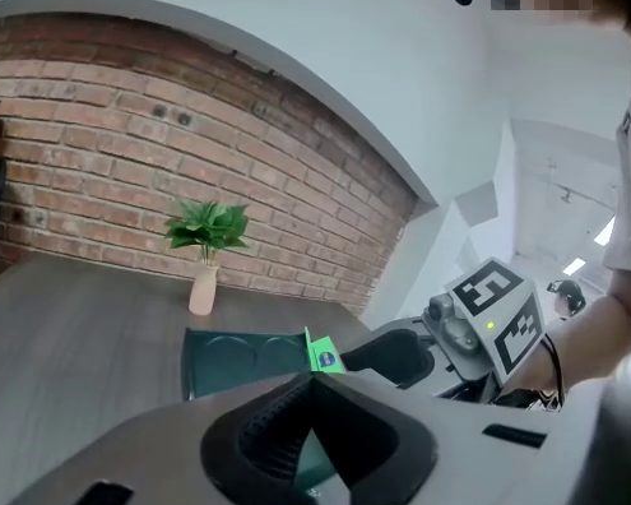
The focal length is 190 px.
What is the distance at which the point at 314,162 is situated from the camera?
0.644 meters

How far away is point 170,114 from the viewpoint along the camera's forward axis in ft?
1.237

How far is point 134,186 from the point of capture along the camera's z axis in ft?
1.267

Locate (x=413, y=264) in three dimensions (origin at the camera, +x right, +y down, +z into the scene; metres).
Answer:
(0.507, 0.055, 0.942)

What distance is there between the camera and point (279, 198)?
62.4 cm

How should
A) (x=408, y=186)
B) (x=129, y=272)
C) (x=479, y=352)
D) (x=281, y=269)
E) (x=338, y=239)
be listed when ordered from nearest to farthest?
1. (x=479, y=352)
2. (x=129, y=272)
3. (x=281, y=269)
4. (x=338, y=239)
5. (x=408, y=186)

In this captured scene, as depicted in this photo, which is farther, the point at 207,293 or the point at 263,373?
the point at 207,293

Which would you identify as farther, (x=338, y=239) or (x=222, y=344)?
(x=338, y=239)

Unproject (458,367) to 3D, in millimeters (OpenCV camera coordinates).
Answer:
(114, 87, 117)

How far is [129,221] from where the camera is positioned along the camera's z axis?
0.401 m

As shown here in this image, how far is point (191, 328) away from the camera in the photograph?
1.168 ft

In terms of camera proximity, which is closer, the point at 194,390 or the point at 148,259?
the point at 194,390

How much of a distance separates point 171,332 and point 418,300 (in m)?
1.116

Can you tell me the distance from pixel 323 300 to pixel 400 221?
0.594 m

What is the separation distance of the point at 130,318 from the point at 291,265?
1.761ft

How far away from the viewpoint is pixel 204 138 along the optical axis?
0.448 metres

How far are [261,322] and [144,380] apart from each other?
0.329 m

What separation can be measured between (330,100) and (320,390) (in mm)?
679

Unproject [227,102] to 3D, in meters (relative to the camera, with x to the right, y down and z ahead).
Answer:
(-0.236, -0.424, 0.443)

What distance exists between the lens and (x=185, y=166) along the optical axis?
447 millimetres

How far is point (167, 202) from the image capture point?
44.8 centimetres

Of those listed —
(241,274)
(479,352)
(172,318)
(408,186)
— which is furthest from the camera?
(408,186)

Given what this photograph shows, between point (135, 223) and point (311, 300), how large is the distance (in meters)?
0.686
